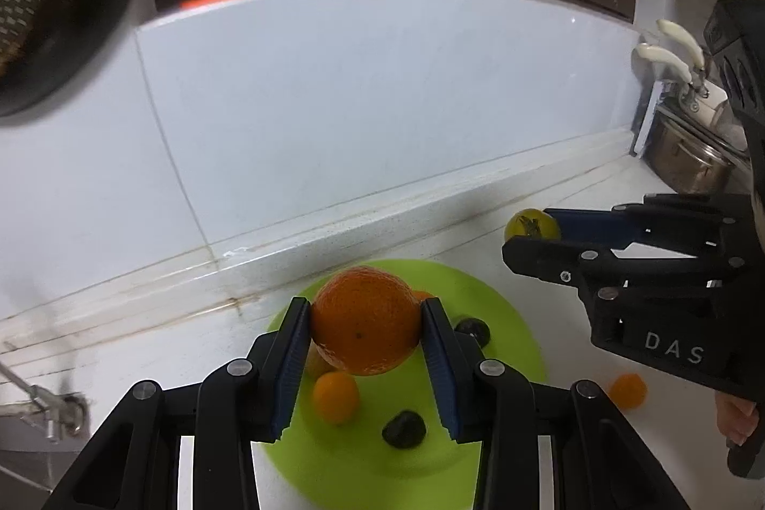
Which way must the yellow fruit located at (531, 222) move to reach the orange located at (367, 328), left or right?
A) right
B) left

B

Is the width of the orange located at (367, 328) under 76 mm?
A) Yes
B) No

A

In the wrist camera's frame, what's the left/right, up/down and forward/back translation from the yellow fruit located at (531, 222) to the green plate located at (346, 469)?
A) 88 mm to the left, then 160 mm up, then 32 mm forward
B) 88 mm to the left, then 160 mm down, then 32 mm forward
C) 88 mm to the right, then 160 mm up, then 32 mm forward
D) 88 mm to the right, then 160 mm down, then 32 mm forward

B

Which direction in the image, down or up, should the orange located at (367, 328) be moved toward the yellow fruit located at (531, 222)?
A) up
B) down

A

